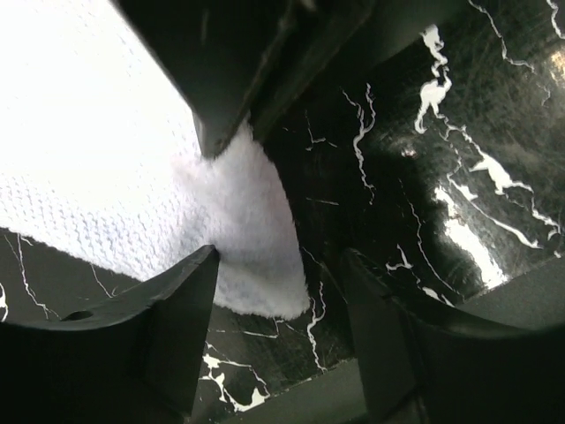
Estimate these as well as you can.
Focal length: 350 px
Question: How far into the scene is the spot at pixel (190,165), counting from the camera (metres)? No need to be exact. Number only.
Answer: 0.15

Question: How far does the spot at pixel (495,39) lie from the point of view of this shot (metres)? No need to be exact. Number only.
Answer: 0.13

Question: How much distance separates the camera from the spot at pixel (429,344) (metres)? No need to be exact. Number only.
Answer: 0.07

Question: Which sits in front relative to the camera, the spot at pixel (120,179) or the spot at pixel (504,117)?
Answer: spot at pixel (504,117)

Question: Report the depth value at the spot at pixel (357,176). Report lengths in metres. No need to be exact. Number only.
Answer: 0.15

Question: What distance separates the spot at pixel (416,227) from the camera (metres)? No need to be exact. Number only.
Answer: 0.14

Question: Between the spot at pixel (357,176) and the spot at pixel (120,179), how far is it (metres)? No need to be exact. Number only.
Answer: 0.11

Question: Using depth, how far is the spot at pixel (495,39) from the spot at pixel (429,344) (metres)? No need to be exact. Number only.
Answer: 0.12

